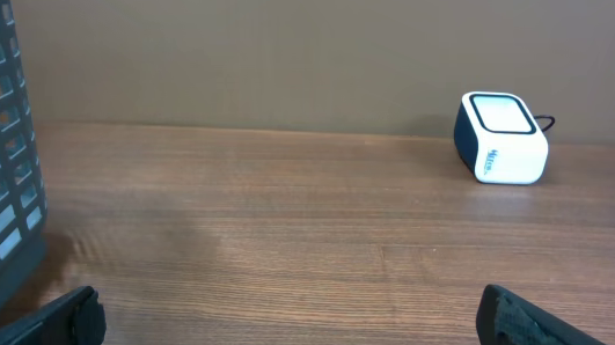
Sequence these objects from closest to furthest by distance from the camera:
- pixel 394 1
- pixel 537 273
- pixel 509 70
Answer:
1. pixel 537 273
2. pixel 394 1
3. pixel 509 70

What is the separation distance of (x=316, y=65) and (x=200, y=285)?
0.393 meters

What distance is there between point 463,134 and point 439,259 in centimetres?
23.3

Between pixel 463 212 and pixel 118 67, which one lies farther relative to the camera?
pixel 118 67

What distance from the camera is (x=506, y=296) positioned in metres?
0.085

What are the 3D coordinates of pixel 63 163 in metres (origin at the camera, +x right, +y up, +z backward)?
(-0.337, 0.012, -0.502)

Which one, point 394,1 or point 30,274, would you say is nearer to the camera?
point 30,274

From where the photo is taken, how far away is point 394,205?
0.450 m

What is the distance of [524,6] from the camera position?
21.56 inches

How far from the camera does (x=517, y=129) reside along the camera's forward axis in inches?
19.56

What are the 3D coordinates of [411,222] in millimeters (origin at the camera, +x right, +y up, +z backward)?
(115, -56, -422)

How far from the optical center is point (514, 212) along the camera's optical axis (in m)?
0.447

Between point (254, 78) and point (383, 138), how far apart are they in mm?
231

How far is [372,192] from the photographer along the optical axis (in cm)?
47.1

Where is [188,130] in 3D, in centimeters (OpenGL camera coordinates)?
(-19.8, 7.0, -61.5)

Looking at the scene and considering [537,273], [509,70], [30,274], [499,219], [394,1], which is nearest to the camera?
[30,274]

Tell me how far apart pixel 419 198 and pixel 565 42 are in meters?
0.351

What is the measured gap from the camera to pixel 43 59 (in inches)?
23.17

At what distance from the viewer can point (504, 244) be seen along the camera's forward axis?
15.55 inches

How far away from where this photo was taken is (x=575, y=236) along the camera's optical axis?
0.413 meters

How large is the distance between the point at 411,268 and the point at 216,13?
44.9cm

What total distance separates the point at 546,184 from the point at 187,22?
55.7 centimetres

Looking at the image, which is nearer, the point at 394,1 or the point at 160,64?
the point at 394,1
